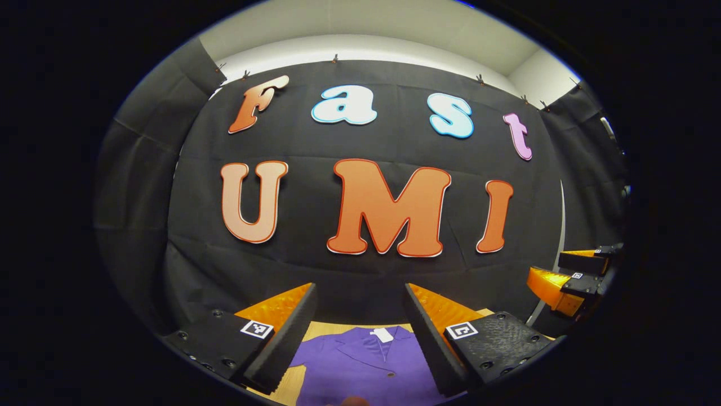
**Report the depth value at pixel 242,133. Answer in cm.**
Approx. 53.1 cm.

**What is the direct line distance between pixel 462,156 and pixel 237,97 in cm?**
Approx. 100.9 cm.

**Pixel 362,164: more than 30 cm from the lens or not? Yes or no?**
Yes.

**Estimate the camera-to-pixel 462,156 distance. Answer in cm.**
Approx. 54.6 cm.

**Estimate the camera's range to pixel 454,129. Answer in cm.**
Approx. 54.3 cm.

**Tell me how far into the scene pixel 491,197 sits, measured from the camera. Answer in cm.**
Approx. 54.9 cm.

